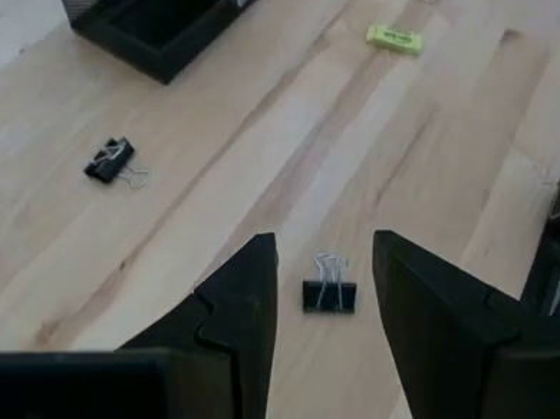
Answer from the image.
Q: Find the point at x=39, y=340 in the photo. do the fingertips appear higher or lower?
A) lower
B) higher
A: B) higher
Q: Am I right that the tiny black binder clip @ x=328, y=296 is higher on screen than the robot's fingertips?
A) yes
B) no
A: B) no
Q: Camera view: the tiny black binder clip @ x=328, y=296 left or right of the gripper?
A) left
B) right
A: B) right
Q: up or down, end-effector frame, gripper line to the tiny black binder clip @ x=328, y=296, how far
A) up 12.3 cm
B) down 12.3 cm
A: B) down 12.3 cm
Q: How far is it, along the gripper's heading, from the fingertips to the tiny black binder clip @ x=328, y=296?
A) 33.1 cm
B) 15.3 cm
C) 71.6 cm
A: B) 15.3 cm
